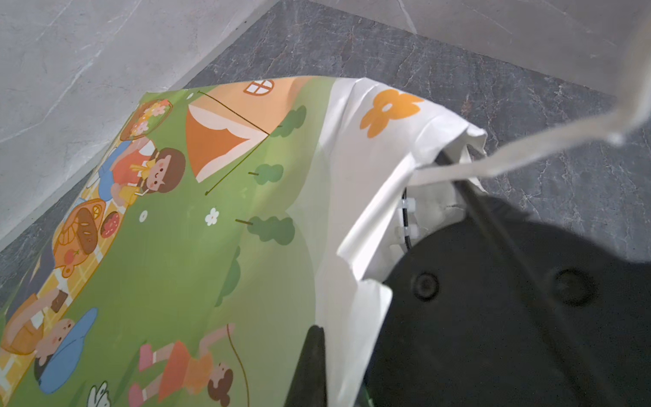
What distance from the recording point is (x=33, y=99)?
0.314 metres

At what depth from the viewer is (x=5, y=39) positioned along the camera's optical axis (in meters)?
0.275

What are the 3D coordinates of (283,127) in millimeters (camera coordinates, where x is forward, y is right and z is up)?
(155, -23, 39)

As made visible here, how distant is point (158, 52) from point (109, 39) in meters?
0.065

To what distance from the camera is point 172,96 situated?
21.5cm

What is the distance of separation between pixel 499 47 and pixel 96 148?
61.7cm

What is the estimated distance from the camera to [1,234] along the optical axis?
1.119 feet

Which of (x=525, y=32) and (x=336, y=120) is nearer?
(x=336, y=120)

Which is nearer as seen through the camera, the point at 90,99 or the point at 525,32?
the point at 90,99

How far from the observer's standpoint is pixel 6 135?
30.9 cm

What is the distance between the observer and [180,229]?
0.556 ft

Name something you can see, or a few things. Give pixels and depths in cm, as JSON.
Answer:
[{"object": "paper bag", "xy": [184, 248], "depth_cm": 16.5}, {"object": "grey floor", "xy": [497, 70], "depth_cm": 39.3}]

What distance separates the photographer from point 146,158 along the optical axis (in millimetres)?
198

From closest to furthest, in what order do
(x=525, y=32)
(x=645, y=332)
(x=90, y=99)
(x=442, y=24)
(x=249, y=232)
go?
(x=645, y=332)
(x=249, y=232)
(x=90, y=99)
(x=525, y=32)
(x=442, y=24)

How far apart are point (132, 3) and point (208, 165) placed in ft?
1.077

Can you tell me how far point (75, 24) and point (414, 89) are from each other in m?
0.416

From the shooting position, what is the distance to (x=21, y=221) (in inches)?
13.69

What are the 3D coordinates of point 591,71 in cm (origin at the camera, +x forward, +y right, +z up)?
(40.5, 39.0, 18.0)
